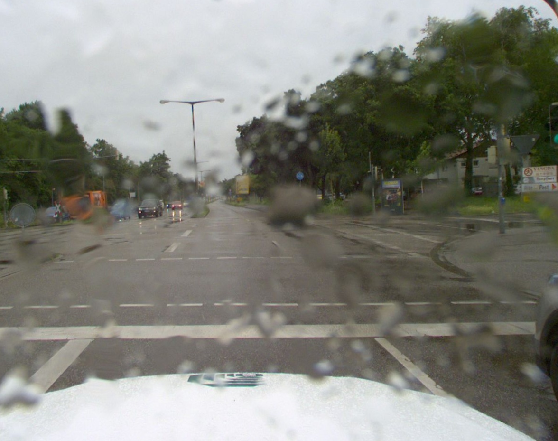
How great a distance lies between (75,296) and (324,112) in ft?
131

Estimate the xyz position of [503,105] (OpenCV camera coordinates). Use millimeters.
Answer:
(19321, -10030, 42747)

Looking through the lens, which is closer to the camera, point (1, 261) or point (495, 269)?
point (495, 269)

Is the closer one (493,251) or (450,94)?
(493,251)

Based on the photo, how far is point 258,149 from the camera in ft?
184

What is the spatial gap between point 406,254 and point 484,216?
19024mm

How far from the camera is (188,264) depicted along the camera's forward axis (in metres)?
10.4

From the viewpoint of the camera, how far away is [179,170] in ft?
127

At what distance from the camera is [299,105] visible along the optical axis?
45.5 m

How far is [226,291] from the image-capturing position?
7583 mm

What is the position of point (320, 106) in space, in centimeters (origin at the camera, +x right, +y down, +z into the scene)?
(372, -1064, 4379)

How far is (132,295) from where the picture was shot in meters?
7.19

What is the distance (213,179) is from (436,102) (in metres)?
21.8

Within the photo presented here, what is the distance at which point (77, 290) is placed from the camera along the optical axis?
757 centimetres

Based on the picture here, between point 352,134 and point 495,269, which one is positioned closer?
point 495,269

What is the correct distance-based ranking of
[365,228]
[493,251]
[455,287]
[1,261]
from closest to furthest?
[455,287]
[1,261]
[493,251]
[365,228]

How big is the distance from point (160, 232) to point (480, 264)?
1336 centimetres

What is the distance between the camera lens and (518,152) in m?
16.5

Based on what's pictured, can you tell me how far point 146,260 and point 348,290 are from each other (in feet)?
17.7

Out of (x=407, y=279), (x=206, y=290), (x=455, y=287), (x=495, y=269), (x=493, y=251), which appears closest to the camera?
(x=206, y=290)

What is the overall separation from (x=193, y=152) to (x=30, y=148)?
43.1 meters

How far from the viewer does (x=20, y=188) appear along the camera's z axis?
215 ft

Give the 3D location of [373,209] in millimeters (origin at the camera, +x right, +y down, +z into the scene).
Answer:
(5874, -764, 30592)
